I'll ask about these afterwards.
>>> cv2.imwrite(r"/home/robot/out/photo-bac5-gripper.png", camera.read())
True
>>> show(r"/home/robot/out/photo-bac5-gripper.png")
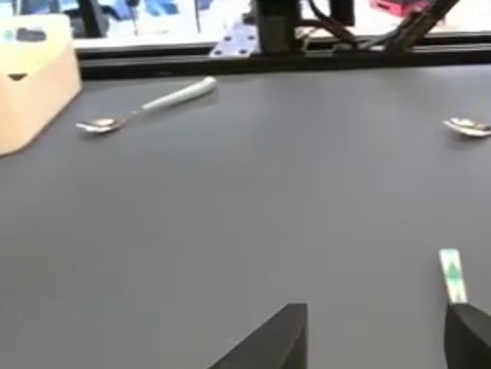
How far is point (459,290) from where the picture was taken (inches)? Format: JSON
{"value_in": 11.7}
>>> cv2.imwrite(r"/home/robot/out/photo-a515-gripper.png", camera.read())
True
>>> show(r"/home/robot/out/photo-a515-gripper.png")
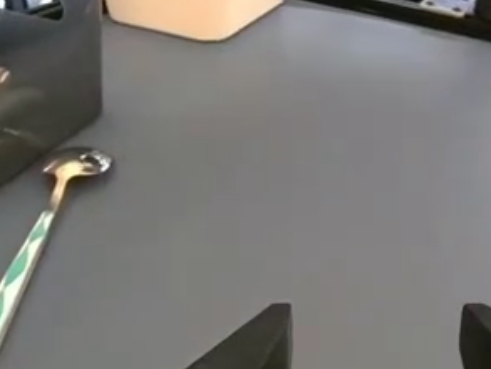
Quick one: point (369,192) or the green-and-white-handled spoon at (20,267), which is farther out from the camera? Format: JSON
{"value": "point (369,192)"}
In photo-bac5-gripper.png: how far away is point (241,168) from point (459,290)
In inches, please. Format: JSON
{"value_in": 8.8}
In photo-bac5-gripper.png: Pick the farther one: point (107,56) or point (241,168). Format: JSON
{"value": "point (107,56)"}
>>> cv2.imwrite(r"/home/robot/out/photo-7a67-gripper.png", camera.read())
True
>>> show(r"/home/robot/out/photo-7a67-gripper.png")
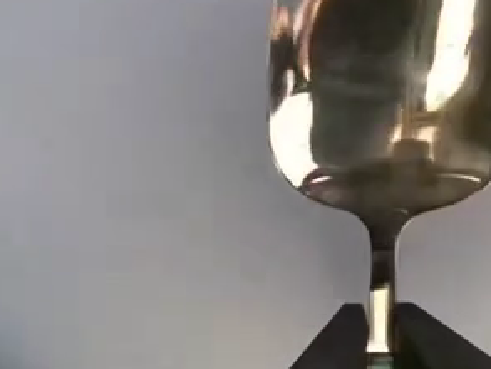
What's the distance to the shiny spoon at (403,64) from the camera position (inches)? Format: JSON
{"value_in": 3.5}
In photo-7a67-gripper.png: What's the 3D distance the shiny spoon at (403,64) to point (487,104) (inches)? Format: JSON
{"value_in": 0.6}
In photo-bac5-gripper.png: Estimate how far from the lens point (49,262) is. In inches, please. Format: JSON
{"value_in": 15.3}
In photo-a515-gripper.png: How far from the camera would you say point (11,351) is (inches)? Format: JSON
{"value_in": 8.8}
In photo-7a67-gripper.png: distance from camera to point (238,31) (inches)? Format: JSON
{"value_in": 3.3}
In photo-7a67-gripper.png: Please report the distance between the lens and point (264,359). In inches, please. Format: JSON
{"value_in": 4.5}
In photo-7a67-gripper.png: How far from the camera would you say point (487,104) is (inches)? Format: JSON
{"value_in": 3.5}
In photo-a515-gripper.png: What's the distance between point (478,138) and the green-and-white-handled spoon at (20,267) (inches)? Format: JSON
{"value_in": 12.3}
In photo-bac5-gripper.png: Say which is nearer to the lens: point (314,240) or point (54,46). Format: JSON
{"value": "point (314,240)"}
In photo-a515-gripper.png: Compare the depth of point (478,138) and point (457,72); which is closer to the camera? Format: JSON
{"value": "point (478,138)"}
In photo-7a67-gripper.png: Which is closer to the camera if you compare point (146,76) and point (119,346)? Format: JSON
{"value": "point (146,76)"}
